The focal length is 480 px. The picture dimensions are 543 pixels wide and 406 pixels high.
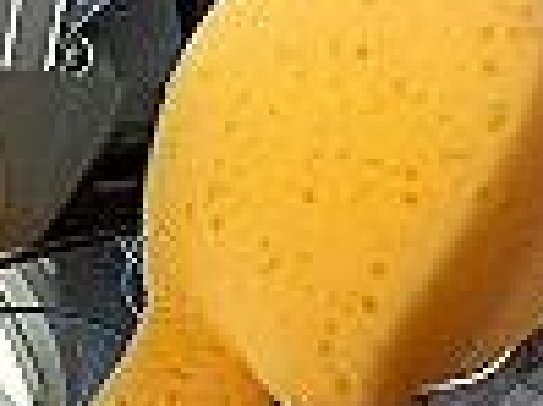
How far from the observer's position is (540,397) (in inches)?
27.95

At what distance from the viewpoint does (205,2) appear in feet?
1.951

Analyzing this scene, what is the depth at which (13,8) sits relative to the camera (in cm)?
112.0

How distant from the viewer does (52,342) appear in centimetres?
62.6

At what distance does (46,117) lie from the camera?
219 millimetres
